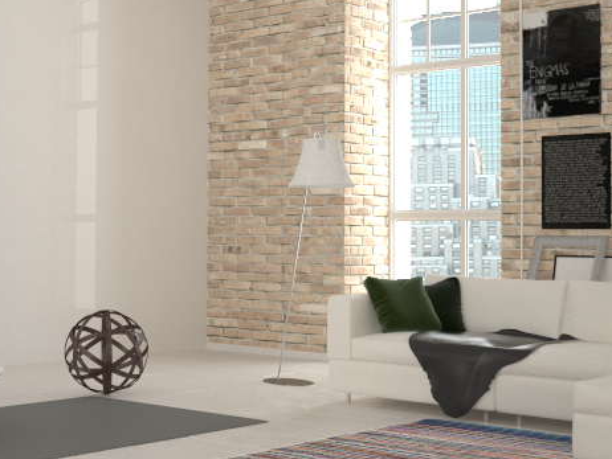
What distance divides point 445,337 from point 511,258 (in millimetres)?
2175

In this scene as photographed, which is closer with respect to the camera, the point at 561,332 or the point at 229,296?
the point at 561,332

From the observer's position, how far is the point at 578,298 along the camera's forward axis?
287 inches

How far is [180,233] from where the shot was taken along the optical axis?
10.7 m

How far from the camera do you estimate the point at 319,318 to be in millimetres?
10128

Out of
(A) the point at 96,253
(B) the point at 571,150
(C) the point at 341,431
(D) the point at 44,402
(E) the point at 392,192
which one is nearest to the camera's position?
(C) the point at 341,431

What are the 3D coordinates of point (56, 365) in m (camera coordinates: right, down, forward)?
(-1.97, 1.08, 9.20)

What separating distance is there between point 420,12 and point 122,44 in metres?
2.59

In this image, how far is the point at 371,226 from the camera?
1031cm

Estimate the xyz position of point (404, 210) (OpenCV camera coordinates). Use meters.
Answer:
(0.84, -0.16, 10.43)

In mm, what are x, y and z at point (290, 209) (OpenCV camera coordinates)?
(-141, -174, 10326)

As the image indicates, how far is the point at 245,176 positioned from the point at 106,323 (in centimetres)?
347

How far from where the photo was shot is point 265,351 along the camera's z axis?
10.5 metres

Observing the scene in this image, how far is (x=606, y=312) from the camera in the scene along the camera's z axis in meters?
7.15

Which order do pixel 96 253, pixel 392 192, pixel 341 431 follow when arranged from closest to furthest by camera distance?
pixel 341 431 < pixel 96 253 < pixel 392 192

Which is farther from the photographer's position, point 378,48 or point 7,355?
point 378,48

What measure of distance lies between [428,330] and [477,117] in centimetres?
306

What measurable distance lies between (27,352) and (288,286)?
2.37 metres

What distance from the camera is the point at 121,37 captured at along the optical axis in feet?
33.0

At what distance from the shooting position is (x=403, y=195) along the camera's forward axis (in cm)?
1045

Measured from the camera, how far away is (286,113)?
10.4m

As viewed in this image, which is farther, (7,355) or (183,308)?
(183,308)

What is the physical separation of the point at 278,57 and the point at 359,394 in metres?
4.05
